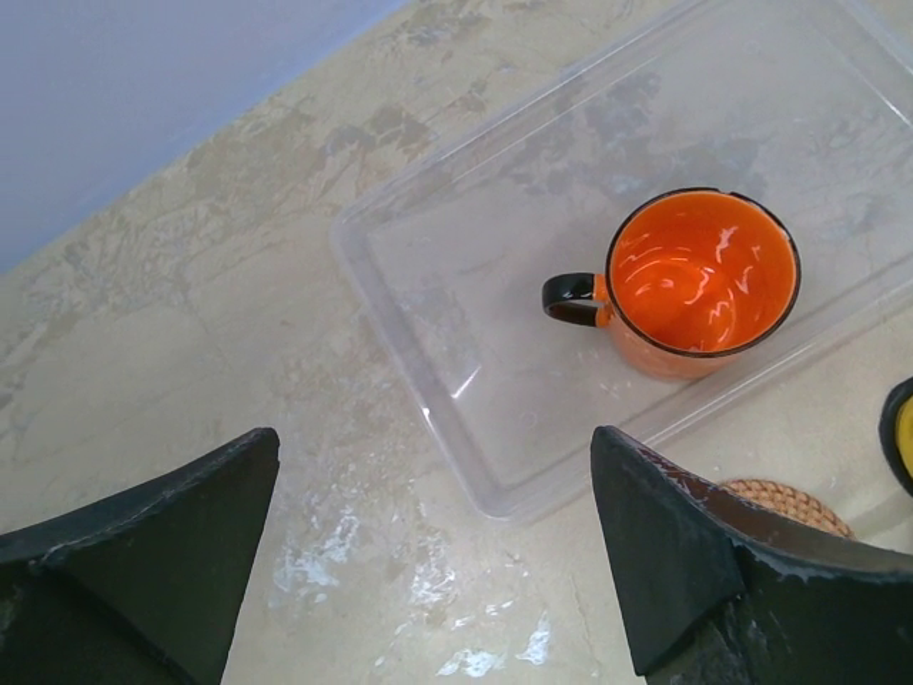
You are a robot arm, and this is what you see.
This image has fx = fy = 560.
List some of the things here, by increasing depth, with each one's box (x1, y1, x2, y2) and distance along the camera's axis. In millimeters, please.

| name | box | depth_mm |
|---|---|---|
| orange mug | [542, 187, 800, 380] | 337 |
| clear plastic tray | [334, 0, 913, 518] | 367 |

